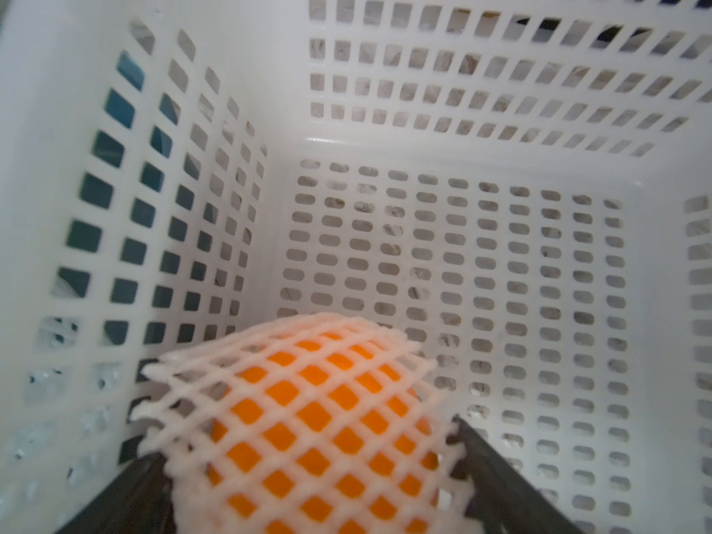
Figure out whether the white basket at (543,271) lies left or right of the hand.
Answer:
Right.
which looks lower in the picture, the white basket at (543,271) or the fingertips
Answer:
The fingertips.
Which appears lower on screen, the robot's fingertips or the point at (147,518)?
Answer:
The point at (147,518).
